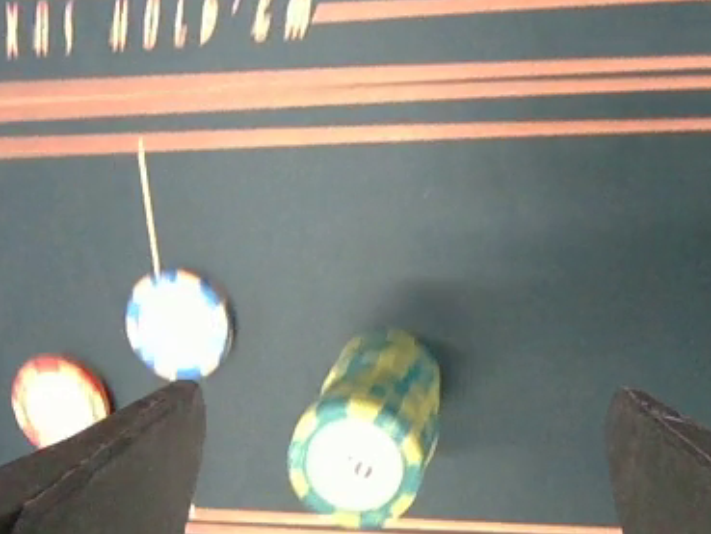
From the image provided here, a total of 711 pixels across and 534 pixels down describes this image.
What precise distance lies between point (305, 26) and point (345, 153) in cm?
4.3

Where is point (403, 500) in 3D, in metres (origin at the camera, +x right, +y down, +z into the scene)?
(0.014, 0.068, 0.218)

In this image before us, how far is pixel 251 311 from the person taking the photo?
0.938 feet

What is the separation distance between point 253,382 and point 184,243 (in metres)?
0.058

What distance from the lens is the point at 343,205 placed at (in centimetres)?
26.8

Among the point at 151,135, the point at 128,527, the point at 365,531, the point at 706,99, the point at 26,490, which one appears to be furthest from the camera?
the point at 365,531

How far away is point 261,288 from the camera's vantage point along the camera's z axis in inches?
11.13

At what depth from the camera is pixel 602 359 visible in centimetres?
26.1

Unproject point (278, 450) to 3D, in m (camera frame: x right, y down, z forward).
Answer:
(-0.030, 0.072, 0.298)

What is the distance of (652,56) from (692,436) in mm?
162

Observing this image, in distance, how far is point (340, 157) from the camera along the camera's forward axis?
26.4cm

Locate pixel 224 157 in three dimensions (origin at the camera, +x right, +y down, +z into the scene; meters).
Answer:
(-0.045, -0.038, 0.274)

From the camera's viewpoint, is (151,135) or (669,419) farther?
(151,135)

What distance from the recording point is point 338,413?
0.216 m

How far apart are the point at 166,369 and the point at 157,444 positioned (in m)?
0.174

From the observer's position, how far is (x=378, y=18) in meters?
0.250

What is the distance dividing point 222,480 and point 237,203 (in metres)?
0.114

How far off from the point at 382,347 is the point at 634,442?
0.139 meters

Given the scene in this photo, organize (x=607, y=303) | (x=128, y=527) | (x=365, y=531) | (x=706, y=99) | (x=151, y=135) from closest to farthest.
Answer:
1. (x=128, y=527)
2. (x=706, y=99)
3. (x=607, y=303)
4. (x=151, y=135)
5. (x=365, y=531)

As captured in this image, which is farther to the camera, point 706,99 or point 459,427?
point 459,427

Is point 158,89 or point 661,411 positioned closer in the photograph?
point 661,411

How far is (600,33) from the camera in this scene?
236 mm

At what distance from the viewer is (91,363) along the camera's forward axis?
1.005 feet
